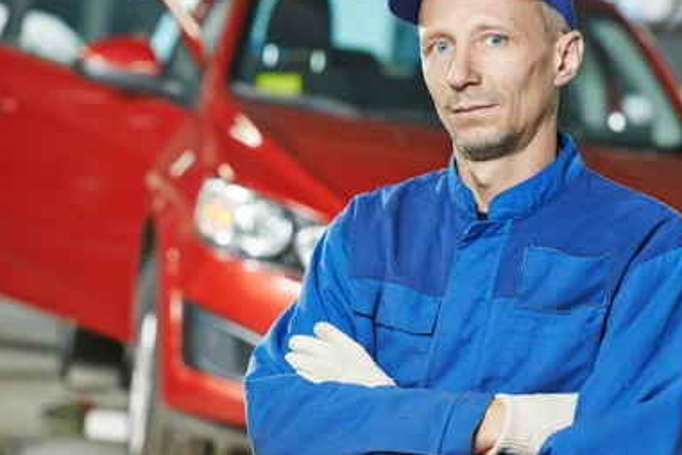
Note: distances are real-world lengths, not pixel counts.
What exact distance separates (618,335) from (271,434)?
1.53ft

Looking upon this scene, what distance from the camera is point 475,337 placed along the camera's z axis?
6.92 ft

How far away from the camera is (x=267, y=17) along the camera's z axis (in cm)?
534

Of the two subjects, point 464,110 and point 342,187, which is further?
point 342,187

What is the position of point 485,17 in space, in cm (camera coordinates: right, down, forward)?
(19, -27, 215)

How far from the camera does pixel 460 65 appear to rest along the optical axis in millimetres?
2149

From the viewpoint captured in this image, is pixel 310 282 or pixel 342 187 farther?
pixel 342 187

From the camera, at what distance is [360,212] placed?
2.28 meters

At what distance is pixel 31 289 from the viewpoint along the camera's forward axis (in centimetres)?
588

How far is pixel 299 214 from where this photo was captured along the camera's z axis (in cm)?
443

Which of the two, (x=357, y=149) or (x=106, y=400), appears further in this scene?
(x=106, y=400)

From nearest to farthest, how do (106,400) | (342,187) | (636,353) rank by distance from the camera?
(636,353) → (342,187) → (106,400)

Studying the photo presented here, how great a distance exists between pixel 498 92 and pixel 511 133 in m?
0.06

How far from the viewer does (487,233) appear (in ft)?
7.02

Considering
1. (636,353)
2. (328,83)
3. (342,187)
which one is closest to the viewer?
(636,353)

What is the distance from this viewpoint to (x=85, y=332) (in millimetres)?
6861

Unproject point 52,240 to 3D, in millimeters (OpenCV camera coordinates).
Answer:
(-996, 46, 5738)

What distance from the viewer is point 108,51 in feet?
17.2

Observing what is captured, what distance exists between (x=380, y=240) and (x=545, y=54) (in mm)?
329

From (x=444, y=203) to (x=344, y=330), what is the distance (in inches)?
8.6

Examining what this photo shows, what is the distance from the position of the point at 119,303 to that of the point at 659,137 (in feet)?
6.12

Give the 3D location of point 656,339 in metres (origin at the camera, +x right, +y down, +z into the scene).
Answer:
(0.39, 0.14, 2.05)

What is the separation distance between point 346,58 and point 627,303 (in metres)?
3.36
